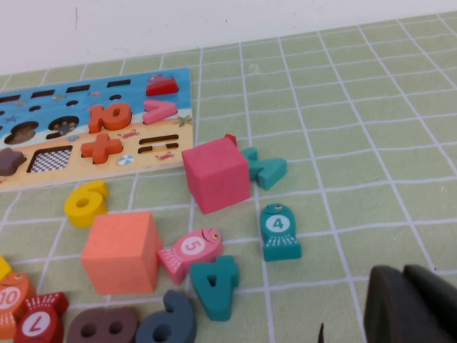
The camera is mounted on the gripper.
How far do you reckon the orange cube at column 121, row 251 is from the magenta cube at column 216, row 174? In centimetres, please. Digits only.
8.3
Set the gripper width for the orange cube at column 121, row 251: how wide is it? In centimetres, please. Digits only.
4.7
Which one is more in the foreground, the orange cube at column 121, row 251 or the magenta cube at column 216, row 174?
orange cube
